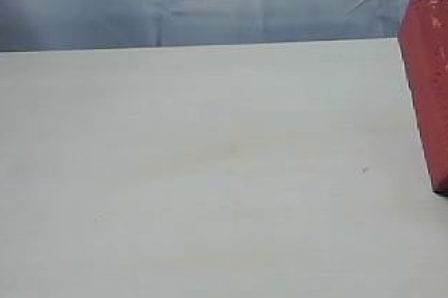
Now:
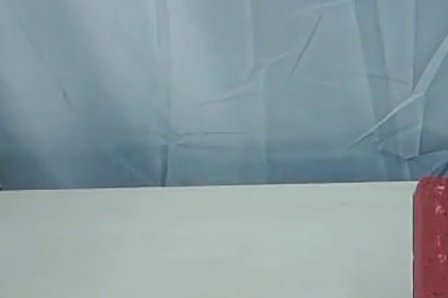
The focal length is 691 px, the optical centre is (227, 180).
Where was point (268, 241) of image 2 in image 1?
[263, 88]
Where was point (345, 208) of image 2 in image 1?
[342, 63]
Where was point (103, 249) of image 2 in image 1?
[96, 97]
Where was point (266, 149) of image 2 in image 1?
[263, 15]
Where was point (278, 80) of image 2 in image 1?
out of view
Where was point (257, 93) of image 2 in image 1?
out of view
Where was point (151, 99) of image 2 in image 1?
out of view
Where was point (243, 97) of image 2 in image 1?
out of view
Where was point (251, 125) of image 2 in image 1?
out of view
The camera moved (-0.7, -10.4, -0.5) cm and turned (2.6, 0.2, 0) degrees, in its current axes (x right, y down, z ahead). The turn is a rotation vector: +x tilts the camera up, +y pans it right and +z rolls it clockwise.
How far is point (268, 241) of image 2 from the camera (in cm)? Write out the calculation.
Match in image 1: (263, 88)
Lens distortion: small
Corrected for the turn = (263, 88) rotated by (-2.6, -0.2, 0) degrees = (260, 120)
Parallax in y = 120 - 241 = -121 px
Pixels from centre = 120 - 180 = -60 px
Depth = (focal length × move down - pixels from centre × move ahead) / parallax = (691 × (-10.4) - (-60) × (-0.5)) / (-121) = (-7186.4 - 30) / (-121) = -7216.4 / (-121) = 59.6 cm
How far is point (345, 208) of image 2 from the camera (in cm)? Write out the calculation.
Match in image 1: (342, 63)
Lens distortion: small
Corrected for the turn = (342, 63) rotated by (-2.6, -0.2, 0) degrees = (339, 95)
Parallax in y = 95 - 208 = -113 px
Pixels from centre = 95 - 180 = -85 px
Depth = (focal length × move down - pixels from centre × move ahead) / parallax = (691 × (-10.4) - (-85) × (-0.5)) / (-113) = (-7186.4 - 42.5) / (-113) = -7228.9 / (-113) = 64.0 cm
